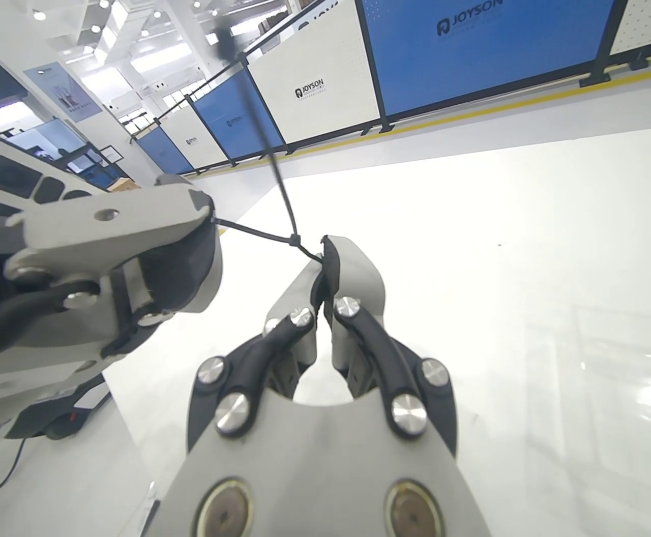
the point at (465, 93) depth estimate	1.80 m
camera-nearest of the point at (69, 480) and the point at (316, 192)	the point at (316, 192)
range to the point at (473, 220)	0.29 m
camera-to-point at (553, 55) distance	1.46 m
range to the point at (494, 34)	1.51 m
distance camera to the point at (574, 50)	1.40 m
